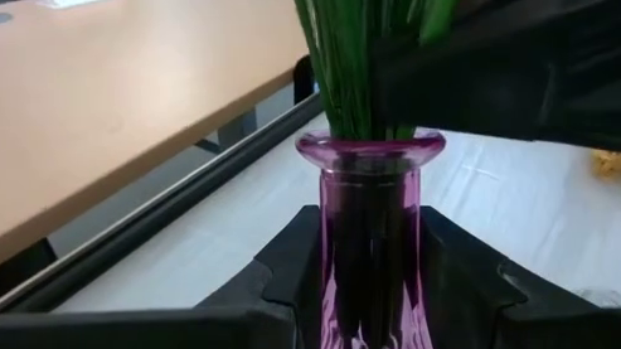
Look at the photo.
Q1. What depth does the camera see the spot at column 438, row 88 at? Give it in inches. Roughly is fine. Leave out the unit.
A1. 3

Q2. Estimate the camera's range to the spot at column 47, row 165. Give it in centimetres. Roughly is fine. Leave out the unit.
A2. 42

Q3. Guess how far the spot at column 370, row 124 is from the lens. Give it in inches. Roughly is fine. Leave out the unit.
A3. 4

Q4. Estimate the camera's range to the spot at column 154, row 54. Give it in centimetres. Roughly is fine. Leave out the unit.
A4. 66

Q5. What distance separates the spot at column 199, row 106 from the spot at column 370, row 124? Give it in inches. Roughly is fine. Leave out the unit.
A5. 18

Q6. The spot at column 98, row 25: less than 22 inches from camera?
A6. No

